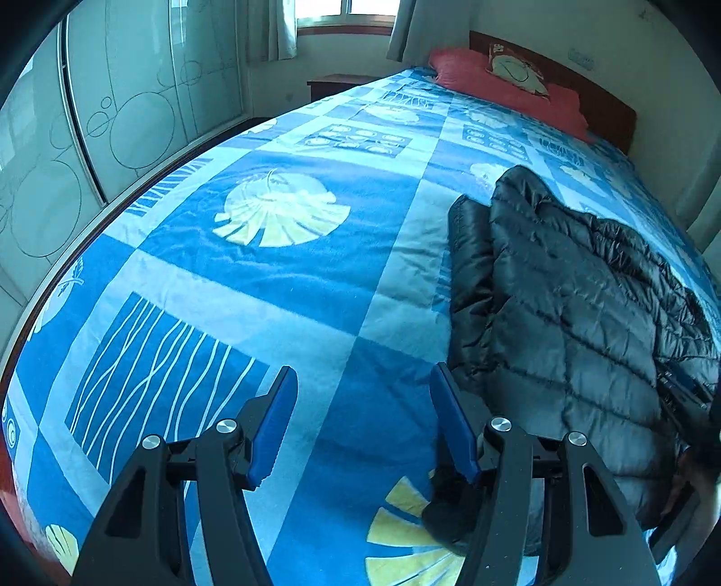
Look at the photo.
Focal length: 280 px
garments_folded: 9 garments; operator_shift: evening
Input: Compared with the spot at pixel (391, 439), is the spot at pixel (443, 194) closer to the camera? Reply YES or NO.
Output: NO
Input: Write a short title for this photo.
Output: Black Puffy Garment on a Bed
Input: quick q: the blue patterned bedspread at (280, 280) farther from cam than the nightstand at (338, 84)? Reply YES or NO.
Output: NO
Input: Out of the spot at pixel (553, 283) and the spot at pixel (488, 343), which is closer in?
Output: the spot at pixel (488, 343)
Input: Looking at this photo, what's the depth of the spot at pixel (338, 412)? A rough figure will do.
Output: 15 cm
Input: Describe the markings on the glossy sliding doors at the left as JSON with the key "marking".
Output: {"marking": "circle outlines"}
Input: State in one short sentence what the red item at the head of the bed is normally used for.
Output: It is used to rest the head on while lying in bed.
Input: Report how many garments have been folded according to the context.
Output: 9 garments
